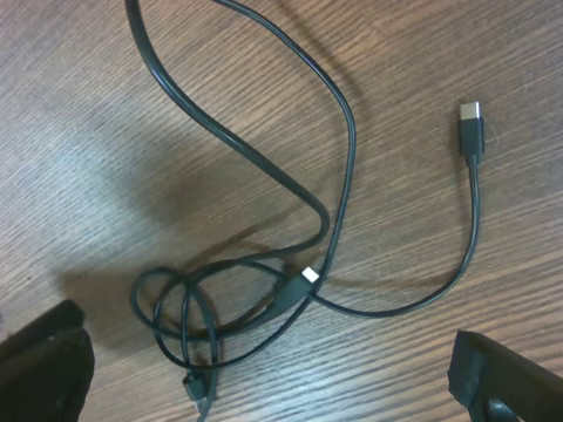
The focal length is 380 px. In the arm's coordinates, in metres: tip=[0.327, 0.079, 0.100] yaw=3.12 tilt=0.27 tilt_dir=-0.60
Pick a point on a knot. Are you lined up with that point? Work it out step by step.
Knot: at (223, 306)
Spot straight below the gripper: (328, 218)
Error right in the picture ≈ -0.061 m
Error up in the picture ≈ -0.061 m
Picture right, in the arm's axes = (cos(yaw), sin(yaw)) = (cos(3.12), sin(3.12)) = (-1.000, 0.022)
Picture up, in the arm's axes = (-sin(yaw), cos(yaw)) = (-0.022, -1.000)
Move = error right · picture right + error up · picture up = -0.061 · (-1.000, 0.022) + (-0.061) · (-0.022, -1.000) = (0.062, 0.060) m
Goal = tip + move = (0.327, 0.079) + (0.062, 0.060) = (0.389, 0.139) m
Length of the move = √(0.062² + 0.060²) = 0.086 m
Lined up (within 0.02 m)? 0.086 ≥ 0.02, so no
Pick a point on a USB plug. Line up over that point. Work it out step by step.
USB plug: at (472, 127)
Spot straight below the gripper: (328, 218)
Error right in the picture ≈ 0.063 m
Error up in the picture ≈ 0.048 m
Picture right, in the arm's axes = (cos(yaw), sin(yaw)) = (cos(3.12), sin(3.12)) = (-1.000, 0.022)
Picture up, in the arm's axes = (-sin(yaw), cos(yaw)) = (-0.022, -1.000)
Move = error right · picture right + error up · picture up = 0.063 · (-1.000, 0.022) + 0.048 · (-0.022, -1.000) = (-0.064, -0.047) m
Goal = tip + move = (0.327, 0.079) + (-0.064, -0.047) = (0.263, 0.032) m
Length of the move = √((-0.064)² + (-0.047)²) = 0.079 m
Lined up before moving (within 0.02 m)? 0.079 ≥ 0.02, so no
